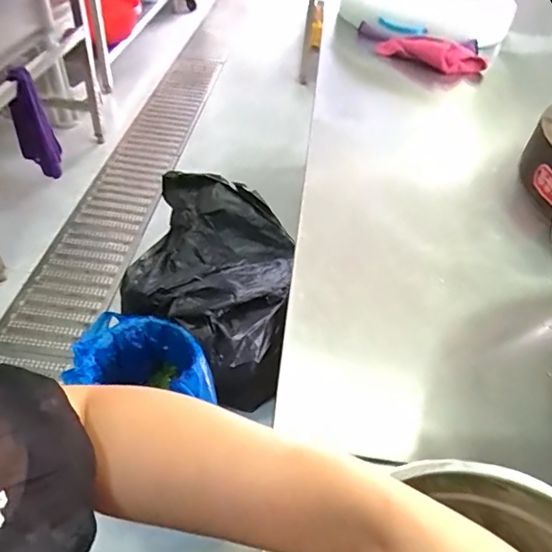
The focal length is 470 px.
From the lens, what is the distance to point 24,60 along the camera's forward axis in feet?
5.149

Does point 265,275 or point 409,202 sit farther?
point 265,275

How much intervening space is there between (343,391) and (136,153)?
1.864 m

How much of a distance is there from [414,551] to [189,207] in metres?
1.283

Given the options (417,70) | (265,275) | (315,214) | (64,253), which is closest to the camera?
(315,214)

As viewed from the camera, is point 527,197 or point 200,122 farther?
point 200,122

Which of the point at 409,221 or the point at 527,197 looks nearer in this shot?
the point at 409,221

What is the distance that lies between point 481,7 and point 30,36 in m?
1.368

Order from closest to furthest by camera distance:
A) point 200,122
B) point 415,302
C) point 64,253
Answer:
1. point 415,302
2. point 64,253
3. point 200,122

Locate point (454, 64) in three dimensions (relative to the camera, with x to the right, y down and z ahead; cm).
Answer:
(38.6, -45.6, 102.1)

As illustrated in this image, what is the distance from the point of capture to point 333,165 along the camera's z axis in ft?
2.458

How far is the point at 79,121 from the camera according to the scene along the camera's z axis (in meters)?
2.120

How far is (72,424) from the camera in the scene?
264 millimetres

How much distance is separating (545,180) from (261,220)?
805mm

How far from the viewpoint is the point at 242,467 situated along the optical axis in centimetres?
26.5

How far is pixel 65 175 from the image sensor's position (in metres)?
1.924

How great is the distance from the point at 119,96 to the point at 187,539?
2.118m

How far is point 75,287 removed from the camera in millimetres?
1536

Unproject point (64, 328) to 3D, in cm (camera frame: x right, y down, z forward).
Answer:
(-63.8, 15.9, 141.9)

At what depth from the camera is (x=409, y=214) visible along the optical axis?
2.211 ft

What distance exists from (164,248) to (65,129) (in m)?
1.128

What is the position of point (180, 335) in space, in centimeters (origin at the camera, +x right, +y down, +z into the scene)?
(-23.7, 14.6, 116.5)

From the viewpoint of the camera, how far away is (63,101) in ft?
6.554
